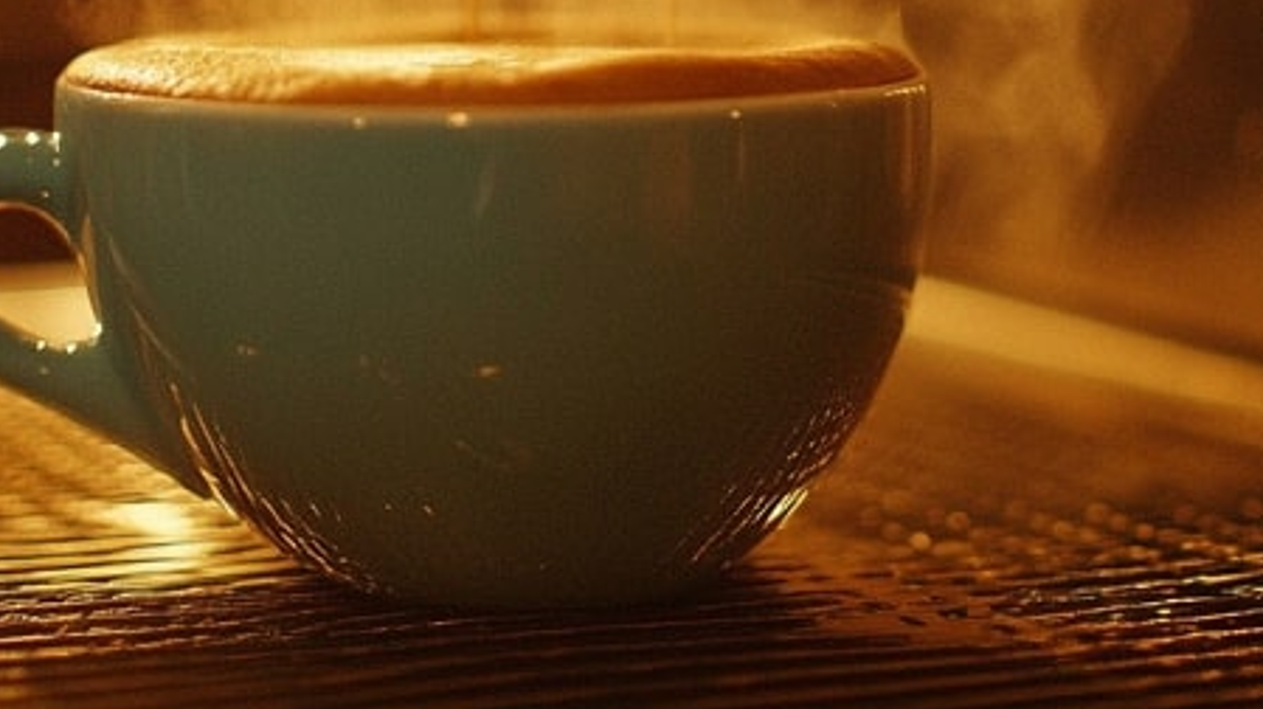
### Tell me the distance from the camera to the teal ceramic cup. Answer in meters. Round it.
0.50

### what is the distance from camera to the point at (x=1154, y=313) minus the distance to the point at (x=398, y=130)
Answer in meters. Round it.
0.19

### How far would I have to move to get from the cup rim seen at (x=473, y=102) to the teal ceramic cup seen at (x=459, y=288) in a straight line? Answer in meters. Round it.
0.02

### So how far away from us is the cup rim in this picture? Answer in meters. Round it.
0.50

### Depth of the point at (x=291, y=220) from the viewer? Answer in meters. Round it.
0.50

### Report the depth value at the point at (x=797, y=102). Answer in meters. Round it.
0.51

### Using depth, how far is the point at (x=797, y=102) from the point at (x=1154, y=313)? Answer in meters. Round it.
0.19

